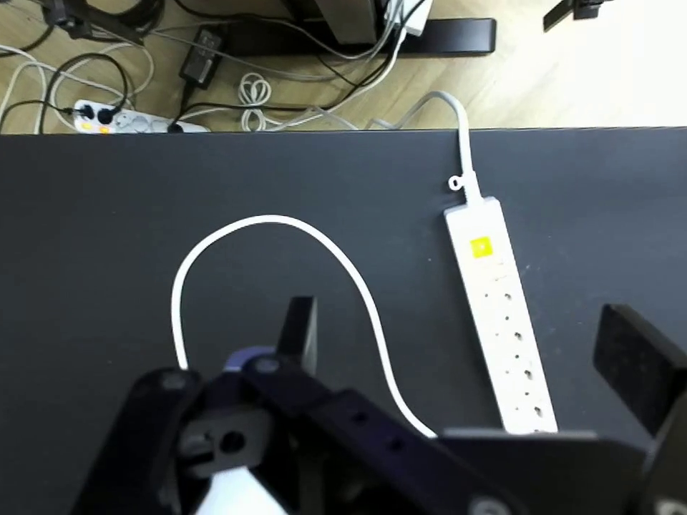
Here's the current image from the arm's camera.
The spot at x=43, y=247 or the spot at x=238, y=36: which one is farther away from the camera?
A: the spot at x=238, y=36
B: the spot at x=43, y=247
A: the spot at x=238, y=36

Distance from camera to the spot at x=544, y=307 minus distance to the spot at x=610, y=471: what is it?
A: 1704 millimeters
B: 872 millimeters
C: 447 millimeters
C: 447 millimeters

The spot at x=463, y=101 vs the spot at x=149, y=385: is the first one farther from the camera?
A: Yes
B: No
A: Yes

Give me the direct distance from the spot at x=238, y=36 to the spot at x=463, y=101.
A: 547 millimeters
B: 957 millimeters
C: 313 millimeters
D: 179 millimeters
A: 547 millimeters

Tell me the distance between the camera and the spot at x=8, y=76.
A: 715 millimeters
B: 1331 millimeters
B: 1331 millimeters

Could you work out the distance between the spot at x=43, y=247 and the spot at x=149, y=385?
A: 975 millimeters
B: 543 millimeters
B: 543 millimeters

